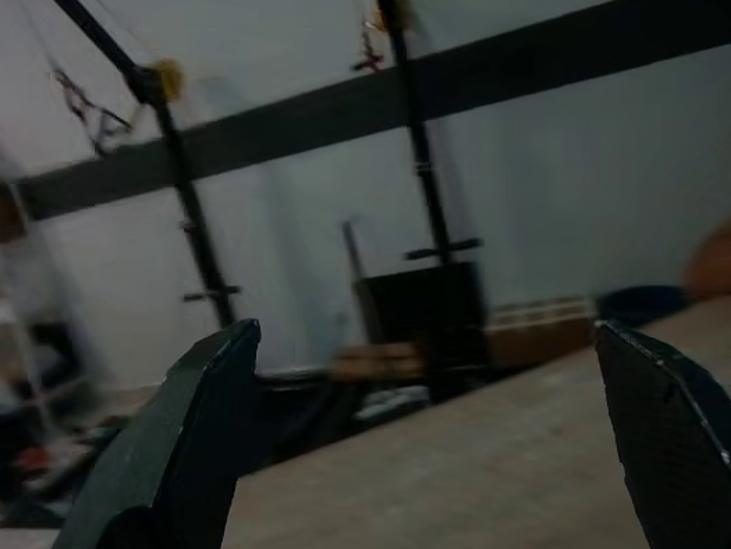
Q: How far off is the surface at <607, 336> from whoever took this picture, in inches?
A: 4.1
Q: What's the range from the camera to the surface at <396, 463>, in inches?
A: 22.7
Q: Of the two, the surface at <656, 447> and the surface at <404, 453>, which one is farther back?
A: surface at <404, 453>
Q: In the actual world, the surface at <656, 447> is how far from the surface at <423, 516>, in inches?
A: 17.5
